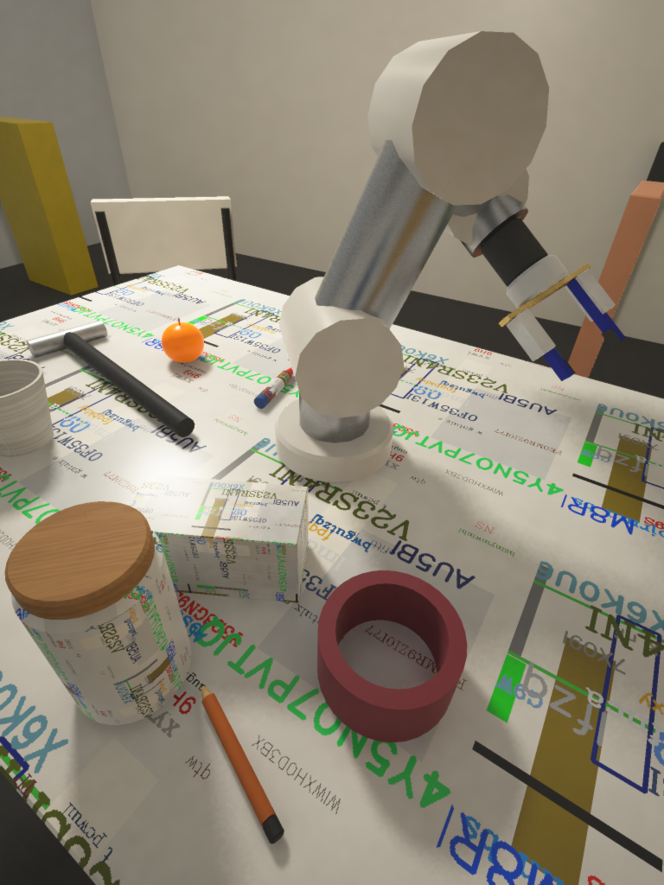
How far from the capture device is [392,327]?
32.50 inches

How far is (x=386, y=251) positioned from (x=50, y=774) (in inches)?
17.13

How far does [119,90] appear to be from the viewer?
3660mm

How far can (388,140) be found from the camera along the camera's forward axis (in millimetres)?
375

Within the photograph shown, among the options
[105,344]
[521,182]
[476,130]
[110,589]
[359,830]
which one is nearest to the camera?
[110,589]

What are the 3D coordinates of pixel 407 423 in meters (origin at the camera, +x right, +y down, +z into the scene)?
(0.096, -0.025, 0.595)

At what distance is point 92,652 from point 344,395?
0.941 feet

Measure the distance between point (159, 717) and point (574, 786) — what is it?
0.878 feet

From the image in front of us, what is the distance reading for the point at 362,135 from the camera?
9.676ft

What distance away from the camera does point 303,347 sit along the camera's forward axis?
1.342ft

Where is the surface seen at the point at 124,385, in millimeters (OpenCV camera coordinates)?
(-269, -75, 609)

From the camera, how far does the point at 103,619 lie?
24.2cm

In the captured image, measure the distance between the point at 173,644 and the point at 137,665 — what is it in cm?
2.7

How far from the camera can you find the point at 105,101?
3709 millimetres

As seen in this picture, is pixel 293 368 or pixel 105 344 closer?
pixel 293 368

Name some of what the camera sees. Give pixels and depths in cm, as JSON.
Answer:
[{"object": "marker", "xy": [273, 388], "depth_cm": 62.3}]

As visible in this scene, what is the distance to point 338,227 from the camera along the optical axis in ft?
10.99

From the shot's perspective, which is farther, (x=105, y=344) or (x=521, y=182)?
(x=105, y=344)
